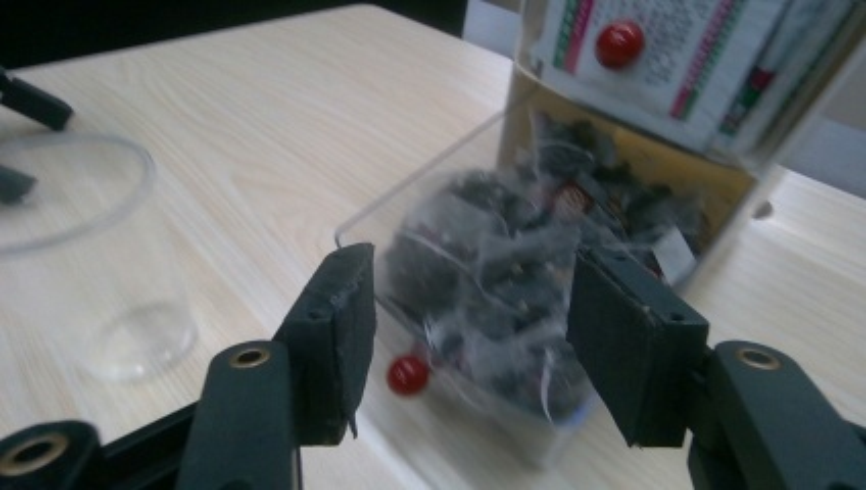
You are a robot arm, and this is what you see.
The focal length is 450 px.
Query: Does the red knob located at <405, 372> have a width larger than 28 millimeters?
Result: No.
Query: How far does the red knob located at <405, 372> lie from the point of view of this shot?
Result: 17.5 centimeters.
